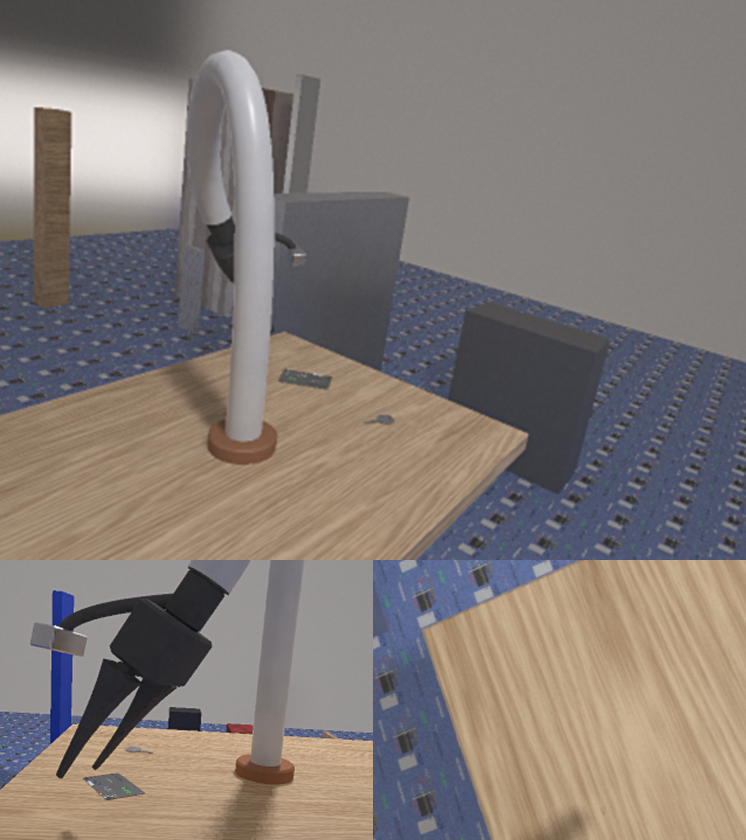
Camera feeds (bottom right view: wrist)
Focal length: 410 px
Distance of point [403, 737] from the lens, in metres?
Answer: 1.171 metres.
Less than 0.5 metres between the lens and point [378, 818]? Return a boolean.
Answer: False
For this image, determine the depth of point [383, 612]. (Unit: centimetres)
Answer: 122.6 centimetres.
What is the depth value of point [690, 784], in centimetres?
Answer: 16.9 centimetres.
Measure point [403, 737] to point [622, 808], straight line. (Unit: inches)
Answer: 43.4 inches.
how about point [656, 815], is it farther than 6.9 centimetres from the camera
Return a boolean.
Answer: True
